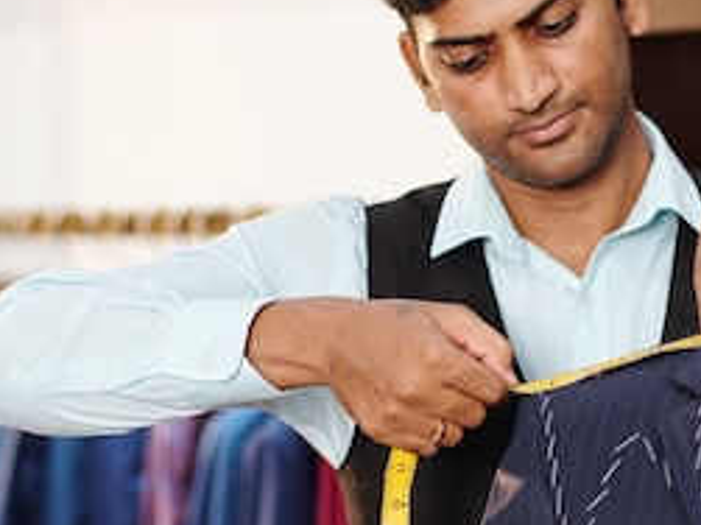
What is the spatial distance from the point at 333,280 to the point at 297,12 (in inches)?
86.8

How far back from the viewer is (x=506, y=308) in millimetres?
2265

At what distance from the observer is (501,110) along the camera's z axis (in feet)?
6.94

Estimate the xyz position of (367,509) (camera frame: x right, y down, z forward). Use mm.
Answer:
(14, 213, 2214)

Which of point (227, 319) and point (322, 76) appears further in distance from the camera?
point (322, 76)

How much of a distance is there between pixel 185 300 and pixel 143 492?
5.42ft

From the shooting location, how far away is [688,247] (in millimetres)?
2221

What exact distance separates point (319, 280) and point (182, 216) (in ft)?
5.12

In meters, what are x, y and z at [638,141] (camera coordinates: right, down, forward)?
(0.25, -0.11, 2.22)

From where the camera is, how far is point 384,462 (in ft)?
7.23

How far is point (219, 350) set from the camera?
2071 millimetres

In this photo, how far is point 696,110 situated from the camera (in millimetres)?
3215

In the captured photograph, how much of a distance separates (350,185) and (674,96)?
1.27 meters

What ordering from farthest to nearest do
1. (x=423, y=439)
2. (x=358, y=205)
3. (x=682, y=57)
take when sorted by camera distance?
(x=682, y=57)
(x=358, y=205)
(x=423, y=439)

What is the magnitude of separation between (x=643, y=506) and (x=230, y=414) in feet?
5.73

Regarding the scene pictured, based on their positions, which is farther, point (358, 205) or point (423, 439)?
point (358, 205)

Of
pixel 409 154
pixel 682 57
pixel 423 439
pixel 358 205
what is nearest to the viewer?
pixel 423 439

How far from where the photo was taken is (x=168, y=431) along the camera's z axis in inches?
146

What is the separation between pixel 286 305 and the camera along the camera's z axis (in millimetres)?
2052

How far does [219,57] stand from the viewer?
463 cm

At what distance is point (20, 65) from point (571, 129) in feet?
10.00

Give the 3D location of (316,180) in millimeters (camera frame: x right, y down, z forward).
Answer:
(-59, -144, 4481)

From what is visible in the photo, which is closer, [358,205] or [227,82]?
[358,205]
